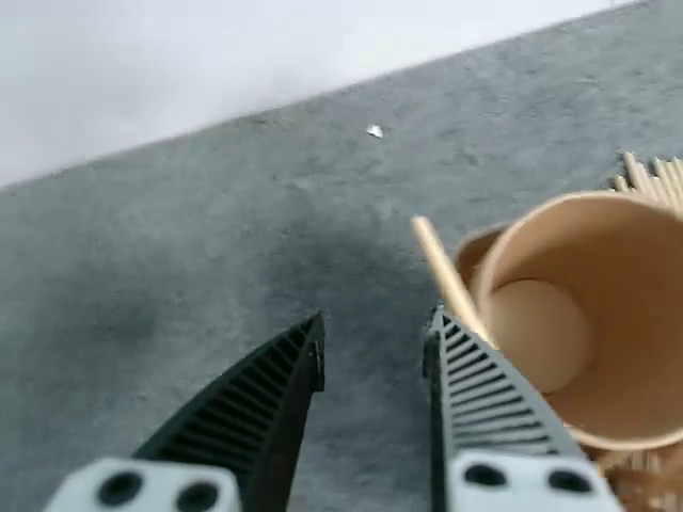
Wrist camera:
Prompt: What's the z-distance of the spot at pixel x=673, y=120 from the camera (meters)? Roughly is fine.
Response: 0.34

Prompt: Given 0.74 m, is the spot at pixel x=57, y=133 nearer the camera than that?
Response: yes

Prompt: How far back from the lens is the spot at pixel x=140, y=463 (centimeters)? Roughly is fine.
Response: 8

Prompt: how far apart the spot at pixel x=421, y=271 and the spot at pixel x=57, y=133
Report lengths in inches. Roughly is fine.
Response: 11

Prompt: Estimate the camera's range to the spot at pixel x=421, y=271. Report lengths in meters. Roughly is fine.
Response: 0.33

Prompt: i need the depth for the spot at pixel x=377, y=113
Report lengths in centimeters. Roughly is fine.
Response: 38

